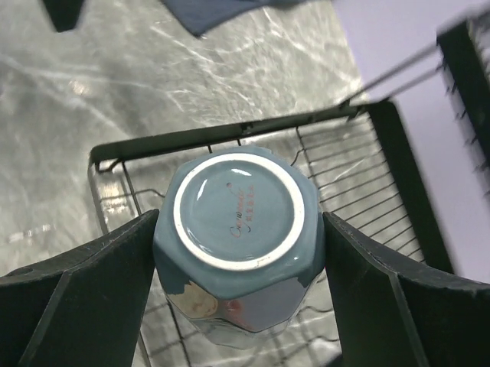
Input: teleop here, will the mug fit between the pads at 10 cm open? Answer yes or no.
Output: Yes
